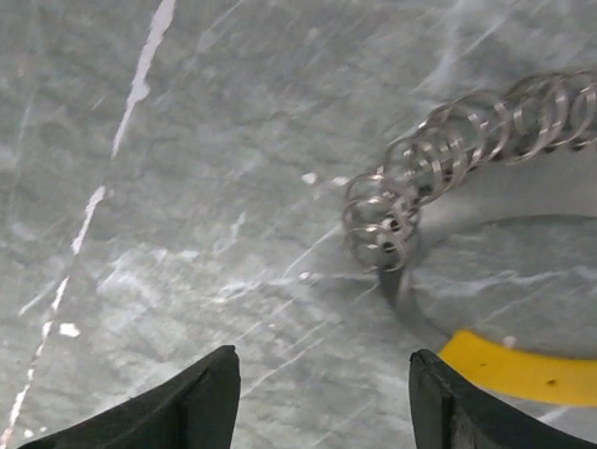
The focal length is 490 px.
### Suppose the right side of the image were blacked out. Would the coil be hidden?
yes

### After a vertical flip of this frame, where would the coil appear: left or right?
right

